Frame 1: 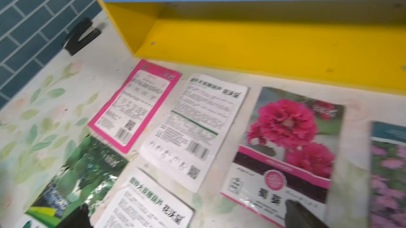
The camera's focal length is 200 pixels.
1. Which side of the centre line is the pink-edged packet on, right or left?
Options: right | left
left
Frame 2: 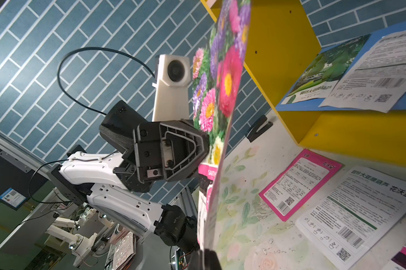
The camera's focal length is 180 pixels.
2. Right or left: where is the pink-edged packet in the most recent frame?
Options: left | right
right
